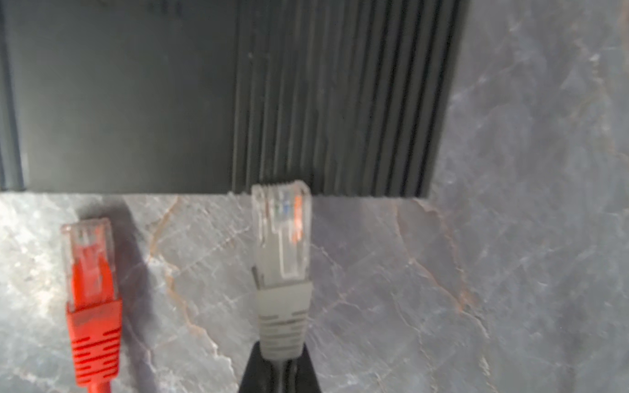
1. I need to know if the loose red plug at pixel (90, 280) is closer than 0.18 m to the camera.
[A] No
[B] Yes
[B]
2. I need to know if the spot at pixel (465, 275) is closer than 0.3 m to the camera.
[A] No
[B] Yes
[B]
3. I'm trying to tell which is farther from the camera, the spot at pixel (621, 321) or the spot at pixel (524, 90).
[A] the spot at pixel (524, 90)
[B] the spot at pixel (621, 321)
[B]
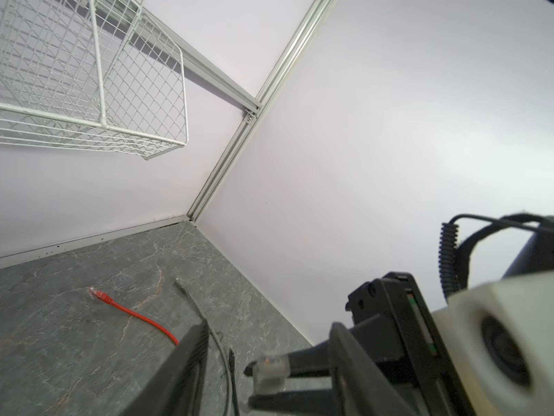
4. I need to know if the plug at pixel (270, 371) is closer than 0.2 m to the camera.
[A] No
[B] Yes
[B]
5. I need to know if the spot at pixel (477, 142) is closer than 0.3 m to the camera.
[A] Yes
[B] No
[B]
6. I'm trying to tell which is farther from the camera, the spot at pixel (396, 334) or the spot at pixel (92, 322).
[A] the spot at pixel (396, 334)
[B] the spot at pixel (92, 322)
[B]
